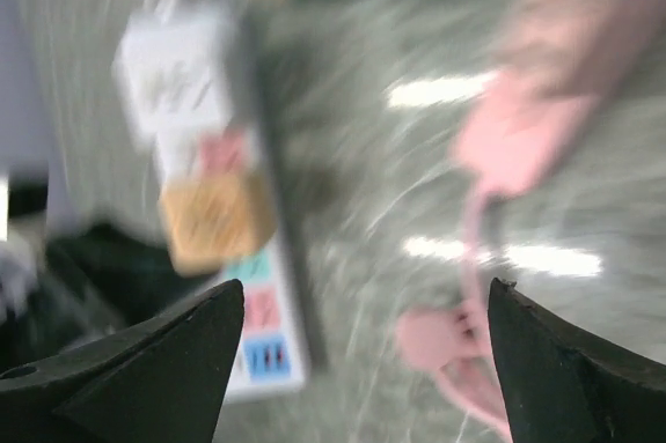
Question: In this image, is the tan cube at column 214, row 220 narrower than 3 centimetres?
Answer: no

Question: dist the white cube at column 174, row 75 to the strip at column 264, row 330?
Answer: 19.4 centimetres

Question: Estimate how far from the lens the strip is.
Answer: 35.8 centimetres

